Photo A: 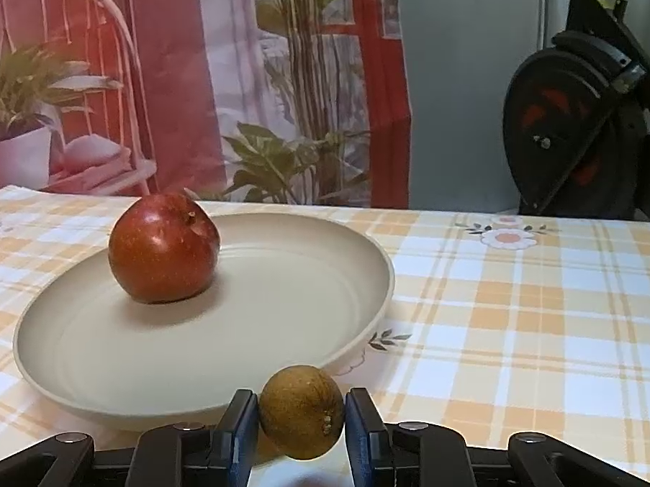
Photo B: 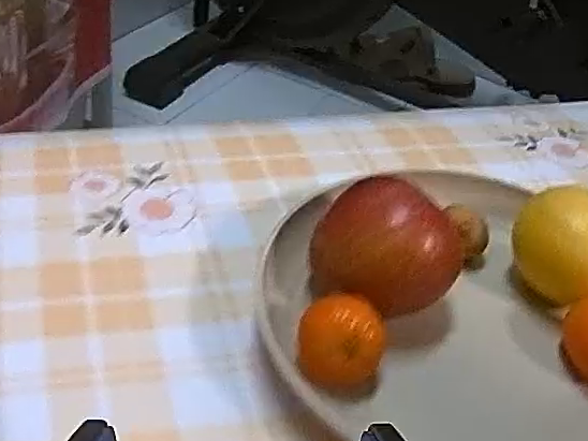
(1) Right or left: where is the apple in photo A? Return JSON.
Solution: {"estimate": "left"}
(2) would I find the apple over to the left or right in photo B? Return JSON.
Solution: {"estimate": "right"}
